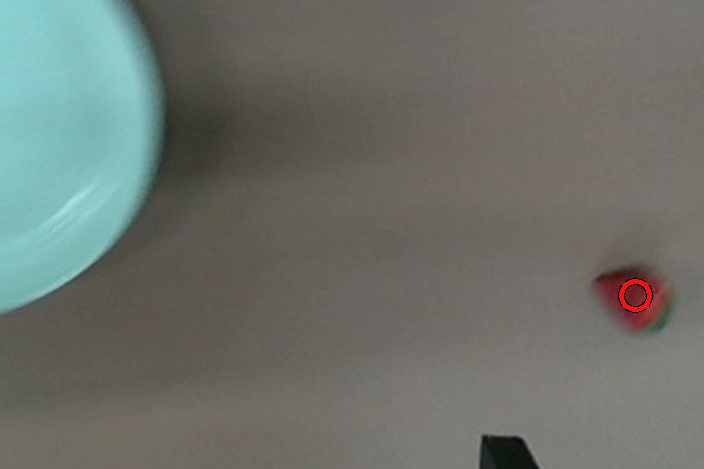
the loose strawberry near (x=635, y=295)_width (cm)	4
